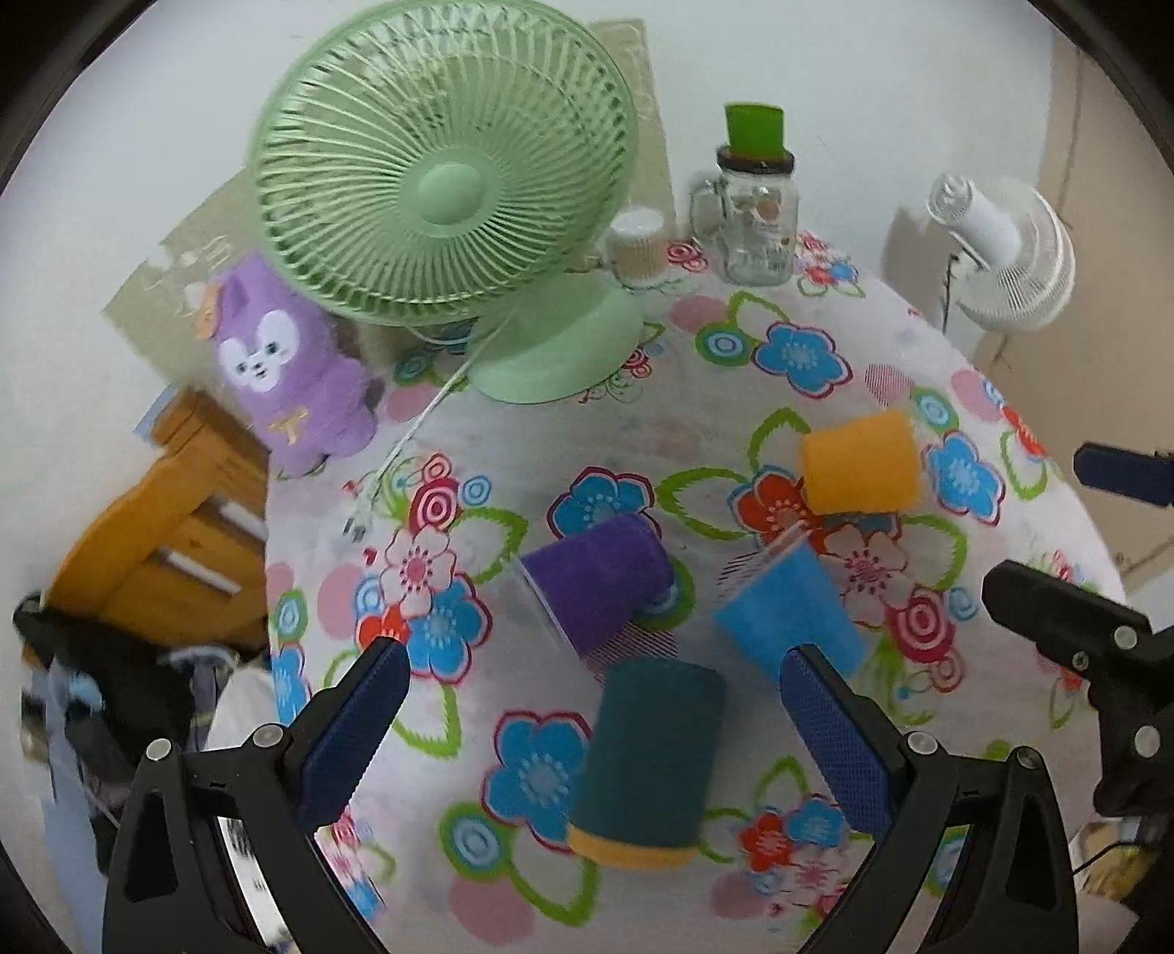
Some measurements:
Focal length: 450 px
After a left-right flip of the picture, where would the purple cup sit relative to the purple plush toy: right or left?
left
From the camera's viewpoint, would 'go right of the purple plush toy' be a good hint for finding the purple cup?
yes
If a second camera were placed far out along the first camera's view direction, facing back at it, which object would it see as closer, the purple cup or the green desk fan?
the purple cup
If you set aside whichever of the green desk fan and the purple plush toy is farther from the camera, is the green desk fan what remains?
yes
